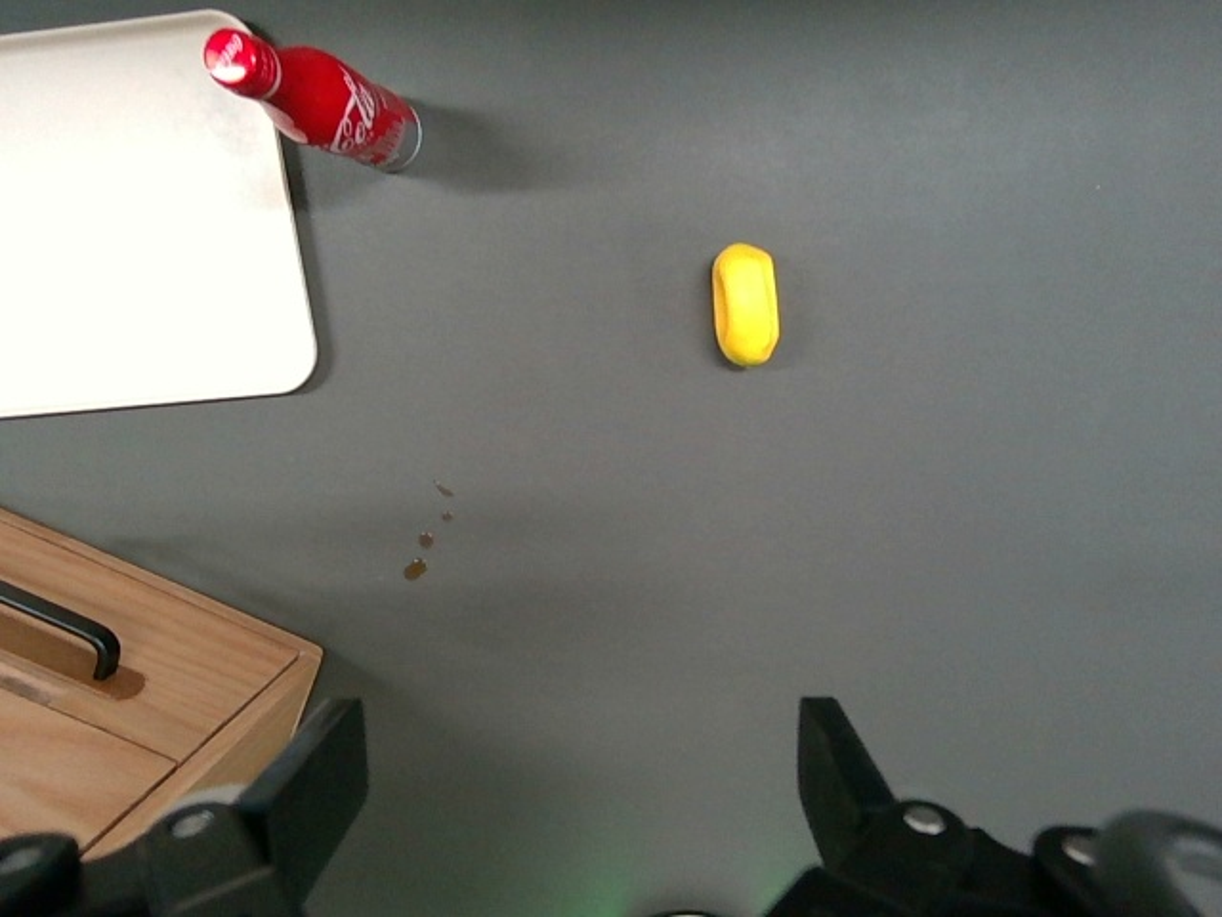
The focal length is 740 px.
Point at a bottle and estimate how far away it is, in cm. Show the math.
Position in the image: (319, 104)
Edges: (288, 134), (335, 57)
Size in the image = √((335 − 288)² + (134 − 57)²) = 90 px
True size ≈ 5.1 cm
Distance = focal length × true size / size in the image = 740 × 5.1 / 90 = 41.9 cm
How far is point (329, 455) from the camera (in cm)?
57.7
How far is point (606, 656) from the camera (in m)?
0.601
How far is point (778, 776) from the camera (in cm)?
61.5
